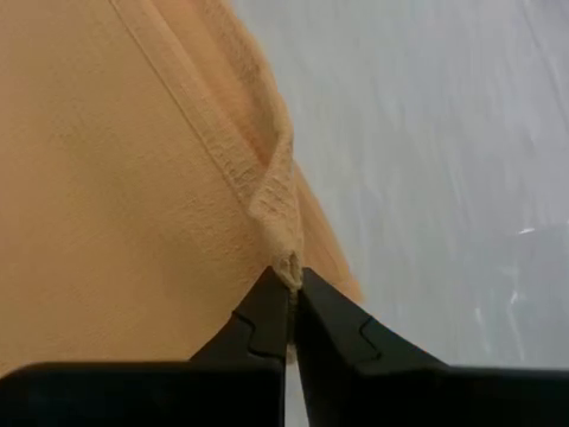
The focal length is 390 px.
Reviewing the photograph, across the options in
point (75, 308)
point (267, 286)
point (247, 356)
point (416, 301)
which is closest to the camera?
point (247, 356)

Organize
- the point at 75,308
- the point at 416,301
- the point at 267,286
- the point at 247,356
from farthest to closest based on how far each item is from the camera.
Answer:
the point at 416,301, the point at 75,308, the point at 267,286, the point at 247,356

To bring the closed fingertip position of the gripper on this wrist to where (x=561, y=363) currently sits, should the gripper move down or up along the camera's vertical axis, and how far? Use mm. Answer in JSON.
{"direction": "down", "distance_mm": 61}

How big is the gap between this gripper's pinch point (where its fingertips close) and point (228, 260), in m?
0.064

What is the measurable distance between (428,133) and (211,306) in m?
0.153

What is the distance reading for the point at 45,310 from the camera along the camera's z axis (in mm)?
148

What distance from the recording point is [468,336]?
0.201 m

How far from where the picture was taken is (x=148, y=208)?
165 mm

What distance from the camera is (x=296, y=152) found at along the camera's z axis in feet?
0.645

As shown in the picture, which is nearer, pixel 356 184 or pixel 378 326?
pixel 378 326

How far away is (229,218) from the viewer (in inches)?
6.71

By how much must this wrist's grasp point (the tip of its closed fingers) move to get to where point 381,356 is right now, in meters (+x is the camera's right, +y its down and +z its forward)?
(0.012, 0.003, -0.049)

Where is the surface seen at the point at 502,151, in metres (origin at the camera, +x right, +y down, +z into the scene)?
(0.127, -0.037, 0.235)

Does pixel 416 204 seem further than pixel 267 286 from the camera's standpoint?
Yes

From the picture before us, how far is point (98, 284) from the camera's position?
155 mm

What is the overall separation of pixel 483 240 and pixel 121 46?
211 mm

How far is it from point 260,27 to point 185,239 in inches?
4.82

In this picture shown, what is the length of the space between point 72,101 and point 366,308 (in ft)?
0.550

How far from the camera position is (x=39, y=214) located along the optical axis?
15.5cm

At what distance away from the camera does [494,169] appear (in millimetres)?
231

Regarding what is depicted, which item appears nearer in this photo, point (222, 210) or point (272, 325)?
point (272, 325)

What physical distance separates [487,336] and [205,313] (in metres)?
0.146

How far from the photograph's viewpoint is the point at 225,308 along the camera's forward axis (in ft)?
0.537

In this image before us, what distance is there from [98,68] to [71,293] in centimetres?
10.3

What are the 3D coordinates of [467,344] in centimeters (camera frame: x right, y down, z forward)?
(9.2, 6.6, 20.0)

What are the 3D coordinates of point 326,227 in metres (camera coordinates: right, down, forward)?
(0.020, 0.007, 0.192)

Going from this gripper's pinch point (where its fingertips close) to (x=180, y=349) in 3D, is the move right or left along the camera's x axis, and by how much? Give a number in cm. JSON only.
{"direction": "left", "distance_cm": 4.6}
